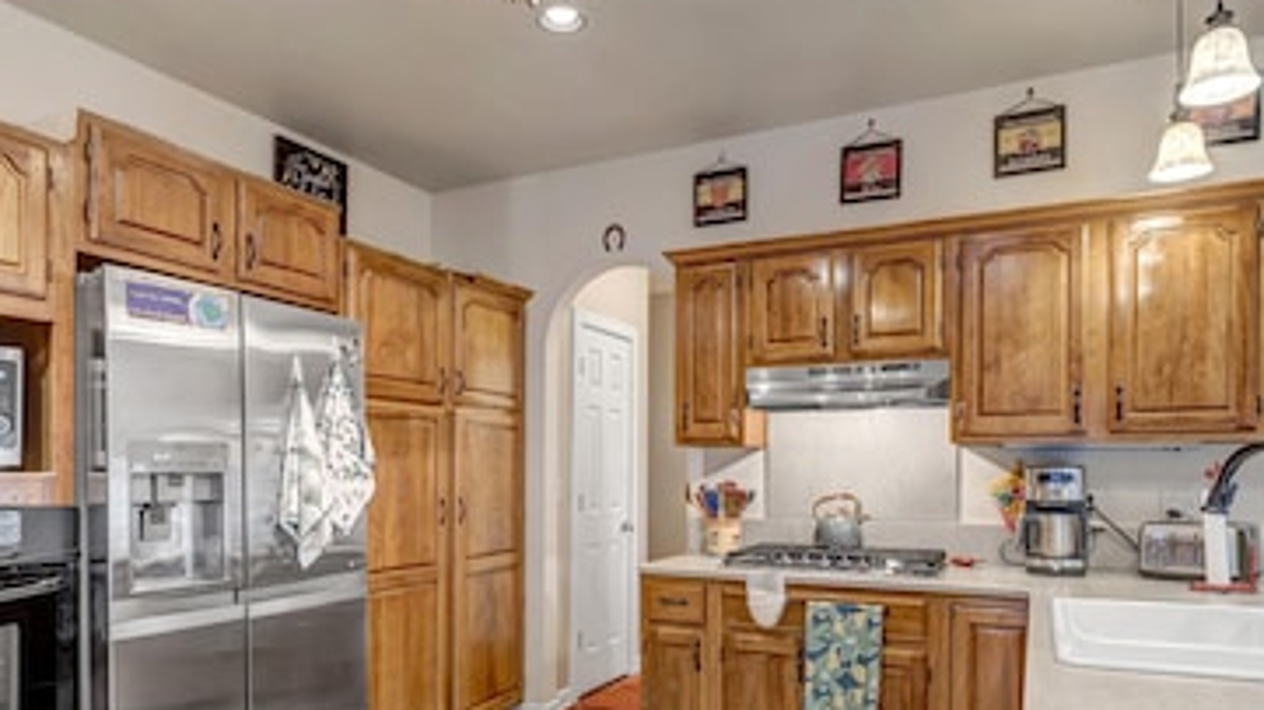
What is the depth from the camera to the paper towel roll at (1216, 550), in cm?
265.8
